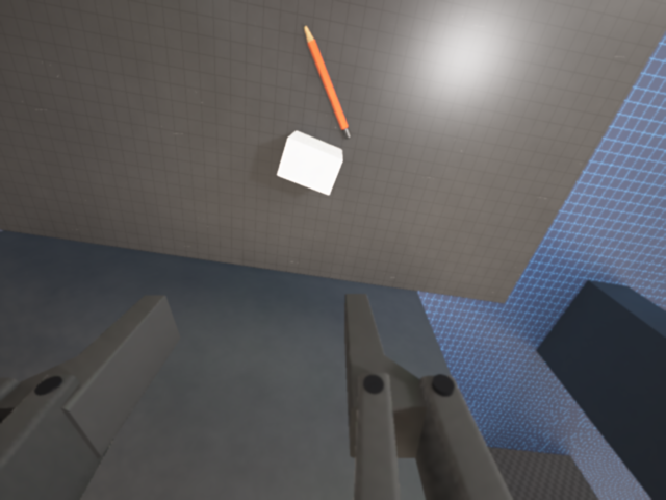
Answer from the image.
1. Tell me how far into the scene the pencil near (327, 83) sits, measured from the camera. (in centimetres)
32.3
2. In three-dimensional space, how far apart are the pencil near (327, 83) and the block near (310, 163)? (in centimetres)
9.8
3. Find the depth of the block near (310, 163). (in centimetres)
31.0
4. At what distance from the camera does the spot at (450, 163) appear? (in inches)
14.6
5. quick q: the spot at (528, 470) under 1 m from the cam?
No
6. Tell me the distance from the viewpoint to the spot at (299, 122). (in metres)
0.351
